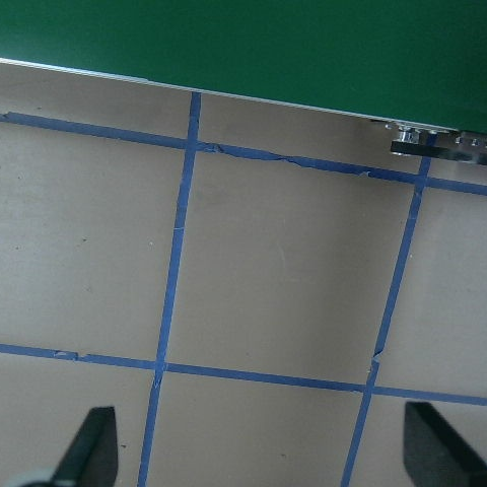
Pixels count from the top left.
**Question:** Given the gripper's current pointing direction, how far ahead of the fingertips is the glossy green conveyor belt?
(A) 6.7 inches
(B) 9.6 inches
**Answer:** B

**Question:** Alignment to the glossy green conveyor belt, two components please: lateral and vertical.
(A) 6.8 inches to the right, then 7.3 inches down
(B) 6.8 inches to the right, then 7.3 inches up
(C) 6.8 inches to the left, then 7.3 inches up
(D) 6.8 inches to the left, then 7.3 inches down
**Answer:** B

